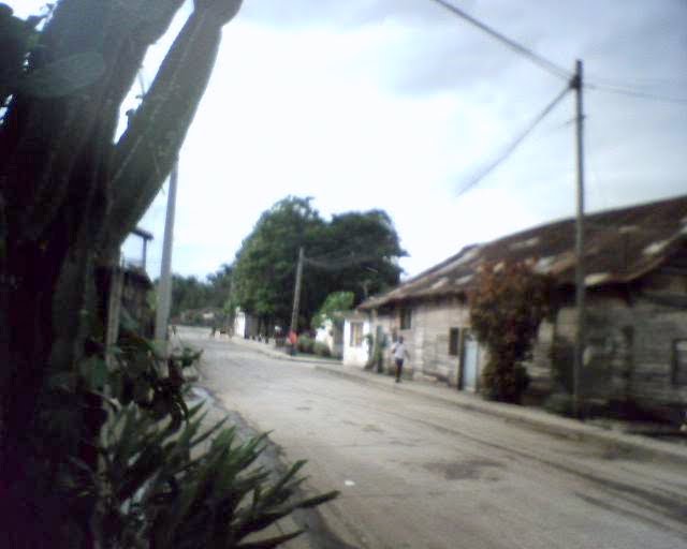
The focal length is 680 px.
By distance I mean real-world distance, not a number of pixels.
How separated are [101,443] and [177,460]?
0.48 metres

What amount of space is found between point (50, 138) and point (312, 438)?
26.6 feet

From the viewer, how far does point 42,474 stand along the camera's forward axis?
3223 millimetres

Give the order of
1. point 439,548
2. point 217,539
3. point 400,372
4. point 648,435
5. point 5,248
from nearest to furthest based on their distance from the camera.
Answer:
1. point 5,248
2. point 217,539
3. point 439,548
4. point 648,435
5. point 400,372

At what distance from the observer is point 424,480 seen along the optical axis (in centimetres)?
788

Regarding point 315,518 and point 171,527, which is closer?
point 171,527

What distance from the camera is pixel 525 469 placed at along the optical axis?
895 cm

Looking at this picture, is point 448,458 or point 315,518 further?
point 448,458

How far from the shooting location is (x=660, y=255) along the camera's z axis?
48.5ft

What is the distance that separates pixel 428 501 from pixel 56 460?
14.8 ft

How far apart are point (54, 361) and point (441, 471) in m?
6.28

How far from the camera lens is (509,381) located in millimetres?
17547

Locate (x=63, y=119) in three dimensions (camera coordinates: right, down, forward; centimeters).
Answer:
(-130, -72, 316)

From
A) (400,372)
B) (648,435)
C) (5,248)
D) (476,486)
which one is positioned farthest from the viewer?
(400,372)

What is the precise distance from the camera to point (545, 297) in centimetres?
1694

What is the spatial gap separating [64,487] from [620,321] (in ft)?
46.8

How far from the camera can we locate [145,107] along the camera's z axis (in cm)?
356

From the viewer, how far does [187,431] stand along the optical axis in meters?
4.43

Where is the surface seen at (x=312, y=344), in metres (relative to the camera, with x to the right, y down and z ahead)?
(-2.07, 4.76, 45.97)

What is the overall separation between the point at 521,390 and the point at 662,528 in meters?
11.4

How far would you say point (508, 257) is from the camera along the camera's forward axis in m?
20.1

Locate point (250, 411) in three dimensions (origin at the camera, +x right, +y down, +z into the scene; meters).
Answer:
(-1.87, 2.76, 13.67)
